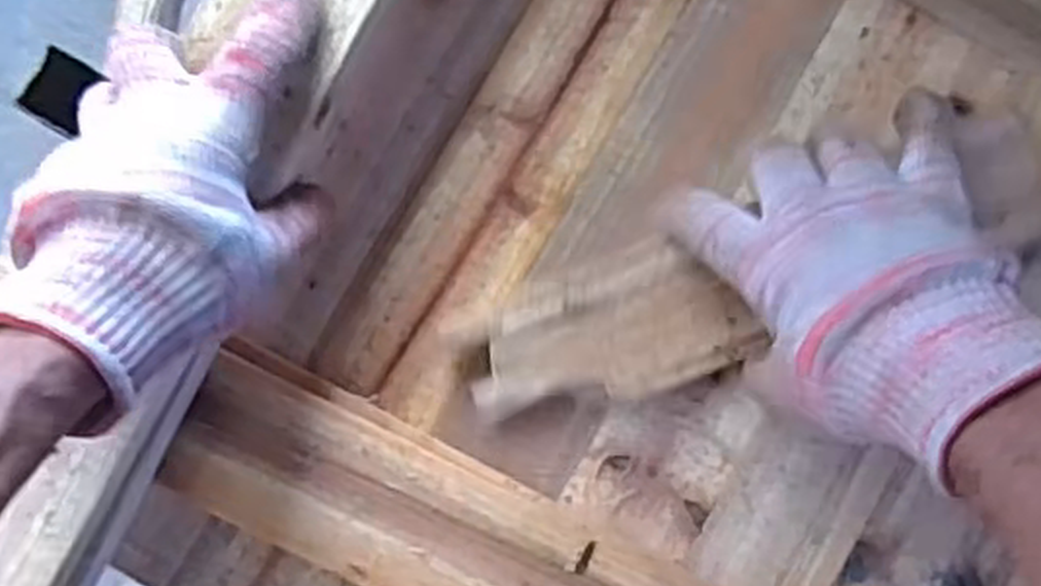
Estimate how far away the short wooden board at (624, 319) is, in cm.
46.8
